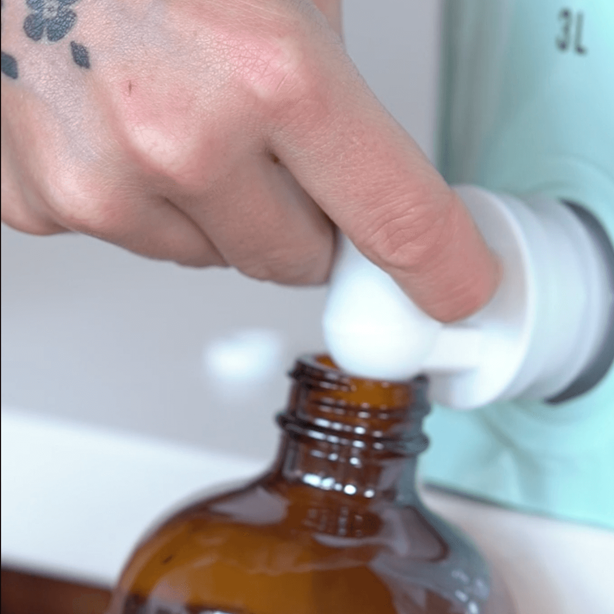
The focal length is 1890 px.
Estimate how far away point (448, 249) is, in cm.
35.9
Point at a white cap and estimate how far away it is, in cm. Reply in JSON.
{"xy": [509, 329], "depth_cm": 38.8}
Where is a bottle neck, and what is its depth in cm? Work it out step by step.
Location: (351, 435)
Endpoints: (280, 415), (417, 455)
Size in the image = √((417 - 280)² + (455 - 415)²) = 143 px
Real size ≈ 2.9 cm
Depth = focal length × real size / size in the image = 1890 × 2.9 / 143 = 38.3 cm
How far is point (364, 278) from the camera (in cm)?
37.1
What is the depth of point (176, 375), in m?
0.500
